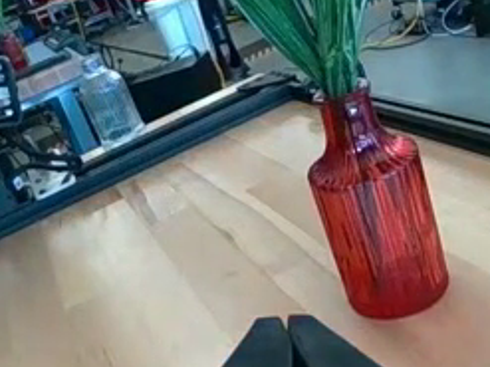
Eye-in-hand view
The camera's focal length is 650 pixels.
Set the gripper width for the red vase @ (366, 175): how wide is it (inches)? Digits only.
2.2
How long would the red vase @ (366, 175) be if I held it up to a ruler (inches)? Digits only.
4.9
